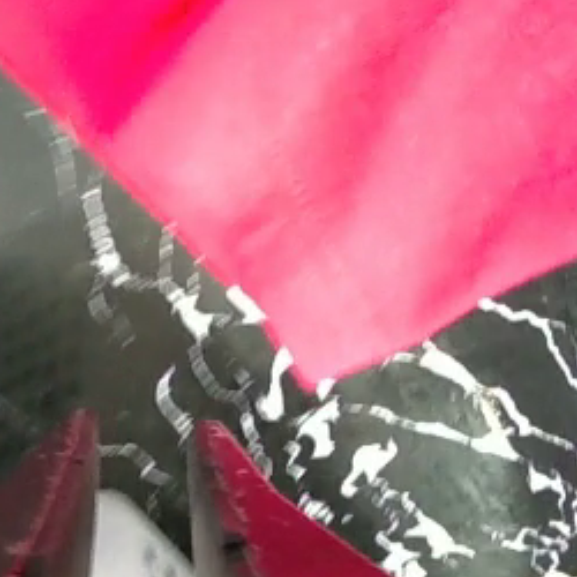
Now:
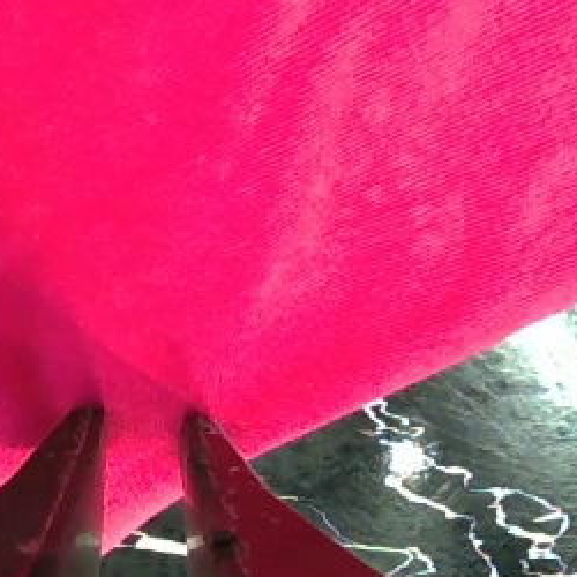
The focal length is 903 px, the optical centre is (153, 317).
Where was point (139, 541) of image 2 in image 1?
[424, 355]
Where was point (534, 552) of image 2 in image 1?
out of view
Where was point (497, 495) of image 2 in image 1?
out of view
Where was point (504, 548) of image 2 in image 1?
out of view
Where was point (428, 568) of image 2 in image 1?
out of view
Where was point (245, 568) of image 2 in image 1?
on the gripper
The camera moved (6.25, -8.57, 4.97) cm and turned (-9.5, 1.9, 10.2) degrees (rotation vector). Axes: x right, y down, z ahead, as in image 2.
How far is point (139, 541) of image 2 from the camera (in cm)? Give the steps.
Match in image 1: (424, 355)
Lens distortion: small
Corrected for the turn = (424, 355) rotated by (9.5, -1.9, -10.2) degrees = (384, 160)
Parallax in y = 160 - 541 = -381 px
Pixels from centre = 160 - 317 = -157 px
Depth = (focal length × move down - pixels from centre × move ahead) / parallax = (903 × (-8.57) - (-157) × 4.97) / (-381) = (-7738.71 - (-780.29)) / (-381) = -6958.42 / (-381) = 18.3 cm
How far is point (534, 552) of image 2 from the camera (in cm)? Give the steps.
Match in image 1: out of view, so can't triangulate
Estimated depth ≈ 18.8 cm
